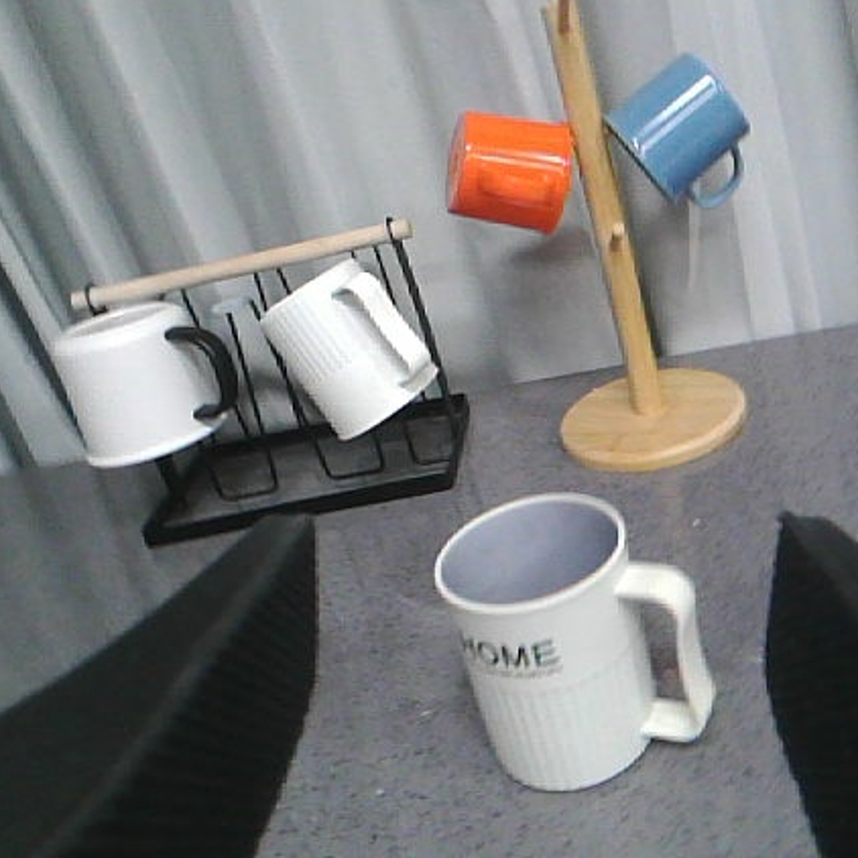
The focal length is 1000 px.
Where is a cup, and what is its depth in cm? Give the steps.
Location: (580, 714)
Edge pixels: (533, 496), (626, 765)
Apparent size = √((626 − 533)² + (765 − 496)²) = 285 px
True size ≈ 12.1 cm
Distance from the camera = focal length × true size ÷ apparent size = 1000 × 12.1 ÷ 285 = 42.5 cm
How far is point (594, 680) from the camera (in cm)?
40.9
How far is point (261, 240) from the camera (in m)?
0.86
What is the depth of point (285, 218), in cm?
83.7
